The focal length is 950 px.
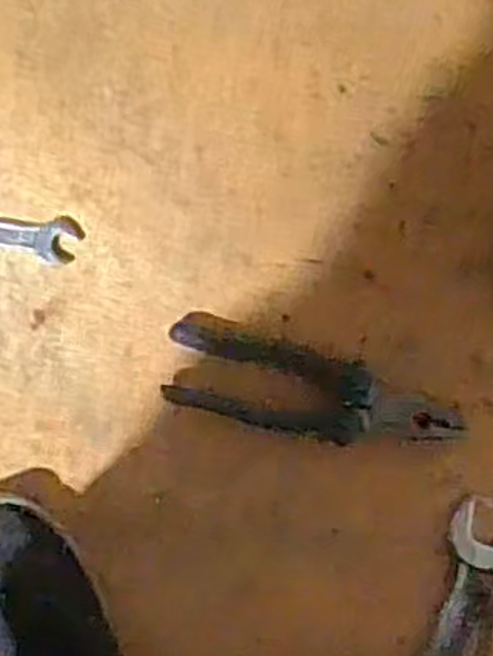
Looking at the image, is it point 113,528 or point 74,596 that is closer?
point 74,596

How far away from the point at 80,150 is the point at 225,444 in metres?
0.213

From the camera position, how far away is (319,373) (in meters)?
0.631

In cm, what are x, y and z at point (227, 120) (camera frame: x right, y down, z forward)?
(-1.2, -13.1, 62.7)

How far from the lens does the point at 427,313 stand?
630 millimetres

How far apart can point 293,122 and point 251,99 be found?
3.0cm

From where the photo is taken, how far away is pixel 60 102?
627 mm

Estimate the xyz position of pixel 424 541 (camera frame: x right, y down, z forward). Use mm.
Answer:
(120, 144, 628)

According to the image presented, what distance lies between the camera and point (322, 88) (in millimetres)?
629

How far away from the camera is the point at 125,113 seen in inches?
24.67

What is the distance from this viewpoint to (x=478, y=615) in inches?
24.32

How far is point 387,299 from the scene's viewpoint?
2.066 feet

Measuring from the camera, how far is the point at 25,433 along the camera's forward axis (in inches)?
24.56

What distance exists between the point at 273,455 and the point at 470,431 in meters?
0.133

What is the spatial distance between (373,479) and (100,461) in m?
0.183

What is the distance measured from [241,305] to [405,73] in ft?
0.596

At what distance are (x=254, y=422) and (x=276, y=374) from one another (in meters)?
0.035

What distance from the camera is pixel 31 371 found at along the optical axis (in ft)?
2.050

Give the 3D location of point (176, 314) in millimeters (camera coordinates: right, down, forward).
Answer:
(-46, -8, 624)
